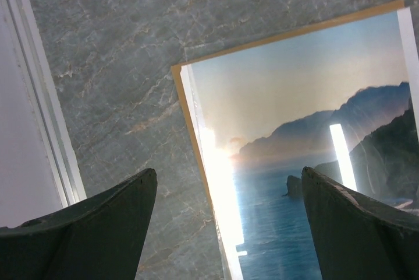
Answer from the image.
how far ahead of the gripper tips is the thin brown board @ (184,110) along its axis
(in cm)
Answer: 16.7
lateral delta fingertips to the thin brown board @ (184,110)
(in cm)
Answer: left by 6.0
